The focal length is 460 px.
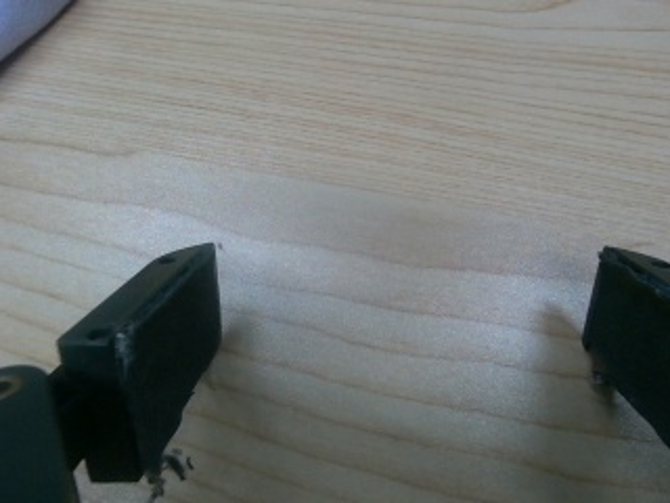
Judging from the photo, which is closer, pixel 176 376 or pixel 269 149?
pixel 176 376

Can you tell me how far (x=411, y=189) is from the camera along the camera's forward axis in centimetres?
11.8

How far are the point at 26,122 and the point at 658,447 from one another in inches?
7.03

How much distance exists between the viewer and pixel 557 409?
0.300 ft

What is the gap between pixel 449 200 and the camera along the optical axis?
4.58 inches

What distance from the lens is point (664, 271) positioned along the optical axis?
73 mm

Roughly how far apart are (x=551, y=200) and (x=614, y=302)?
4.4 cm

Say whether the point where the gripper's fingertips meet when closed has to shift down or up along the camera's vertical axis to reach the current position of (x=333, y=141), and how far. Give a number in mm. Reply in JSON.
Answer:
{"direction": "up", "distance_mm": 37}

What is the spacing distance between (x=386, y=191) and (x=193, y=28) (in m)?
0.09

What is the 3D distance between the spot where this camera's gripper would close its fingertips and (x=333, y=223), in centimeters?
2.0

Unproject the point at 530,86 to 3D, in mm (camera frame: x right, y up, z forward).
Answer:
(59, 50, 134)

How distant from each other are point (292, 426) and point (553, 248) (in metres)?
0.07

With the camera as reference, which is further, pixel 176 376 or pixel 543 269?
pixel 543 269

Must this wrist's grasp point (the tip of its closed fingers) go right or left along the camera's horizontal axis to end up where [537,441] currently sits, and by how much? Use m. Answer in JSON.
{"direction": "right", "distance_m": 0.026}

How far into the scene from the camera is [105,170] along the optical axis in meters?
0.13

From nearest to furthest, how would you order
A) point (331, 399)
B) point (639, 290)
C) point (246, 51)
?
point (639, 290) → point (331, 399) → point (246, 51)

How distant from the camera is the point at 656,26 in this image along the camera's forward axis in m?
0.14

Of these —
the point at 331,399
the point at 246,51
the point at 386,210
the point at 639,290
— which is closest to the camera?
the point at 639,290

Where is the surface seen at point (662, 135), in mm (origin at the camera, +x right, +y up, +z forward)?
(93, 33, 123)

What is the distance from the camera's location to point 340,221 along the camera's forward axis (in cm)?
11.5

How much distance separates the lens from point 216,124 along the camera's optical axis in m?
0.13

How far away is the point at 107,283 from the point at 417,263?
0.242 feet

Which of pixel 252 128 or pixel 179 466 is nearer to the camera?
pixel 179 466

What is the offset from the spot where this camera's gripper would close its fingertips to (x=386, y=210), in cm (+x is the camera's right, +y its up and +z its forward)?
(-0.1, 1.7, 0.4)

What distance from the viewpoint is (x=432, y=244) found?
111mm

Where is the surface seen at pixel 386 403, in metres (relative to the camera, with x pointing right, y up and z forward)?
(0.011, -0.032, 0.094)

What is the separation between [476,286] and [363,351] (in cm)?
3.1
